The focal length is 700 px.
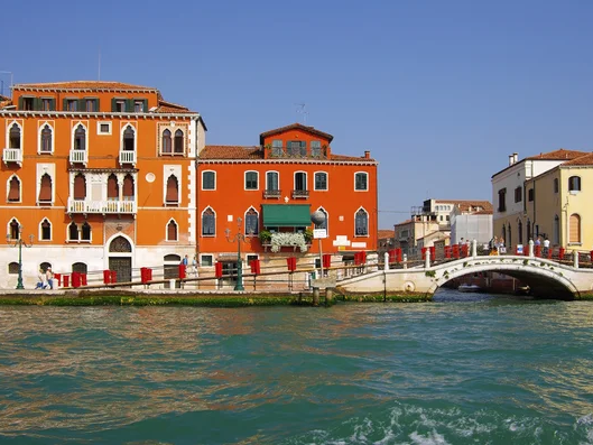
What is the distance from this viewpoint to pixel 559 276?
110 feet

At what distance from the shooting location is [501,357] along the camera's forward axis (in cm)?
1636

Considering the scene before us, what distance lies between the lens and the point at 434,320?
24051 millimetres

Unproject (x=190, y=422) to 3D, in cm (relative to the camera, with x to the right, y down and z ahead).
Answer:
(-163, 305, 1069)

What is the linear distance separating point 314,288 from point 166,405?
1708cm

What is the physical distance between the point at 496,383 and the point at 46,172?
2986 cm

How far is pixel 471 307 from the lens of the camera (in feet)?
99.5

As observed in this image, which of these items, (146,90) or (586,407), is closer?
(586,407)

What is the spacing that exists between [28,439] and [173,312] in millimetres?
16916

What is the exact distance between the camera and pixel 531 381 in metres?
13.6

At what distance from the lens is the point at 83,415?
11103 mm

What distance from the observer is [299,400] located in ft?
39.1

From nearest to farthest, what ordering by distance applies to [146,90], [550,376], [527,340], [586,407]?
[586,407], [550,376], [527,340], [146,90]

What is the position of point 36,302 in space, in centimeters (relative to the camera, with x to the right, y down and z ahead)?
(-1089, 333, 2921)

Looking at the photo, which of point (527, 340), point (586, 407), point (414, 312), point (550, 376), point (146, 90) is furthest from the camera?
point (146, 90)

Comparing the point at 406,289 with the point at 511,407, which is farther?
the point at 406,289

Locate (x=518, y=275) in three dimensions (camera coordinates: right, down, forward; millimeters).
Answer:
(11145, 2646, 35374)

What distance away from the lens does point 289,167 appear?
127 feet

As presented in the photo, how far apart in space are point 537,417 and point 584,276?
24775 millimetres

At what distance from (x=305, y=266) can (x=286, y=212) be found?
3.21 metres

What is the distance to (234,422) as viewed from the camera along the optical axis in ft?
35.2

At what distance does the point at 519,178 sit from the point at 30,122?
2959 cm

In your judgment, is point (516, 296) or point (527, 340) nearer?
point (527, 340)
